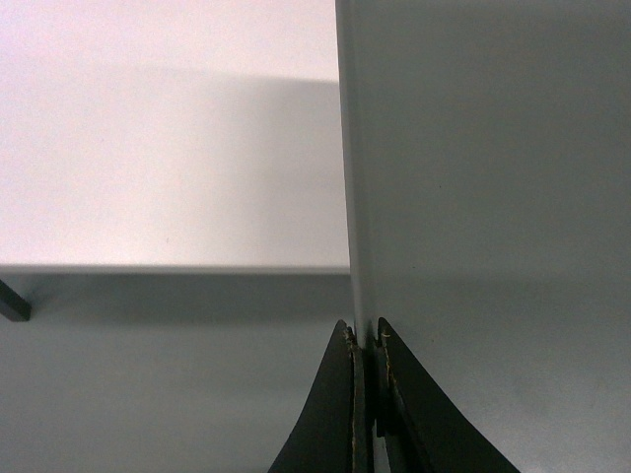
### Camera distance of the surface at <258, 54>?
Looks like 12.0 inches.

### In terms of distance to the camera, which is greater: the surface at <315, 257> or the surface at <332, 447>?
My answer is the surface at <315, 257>.

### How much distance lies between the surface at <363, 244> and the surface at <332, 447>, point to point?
They're about 2.7 inches apart.

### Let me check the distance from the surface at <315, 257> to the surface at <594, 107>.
6.4 inches or so.

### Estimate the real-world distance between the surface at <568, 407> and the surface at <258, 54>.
11.7 inches or so.

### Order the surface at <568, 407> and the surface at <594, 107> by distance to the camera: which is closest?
The surface at <568, 407> is closer.

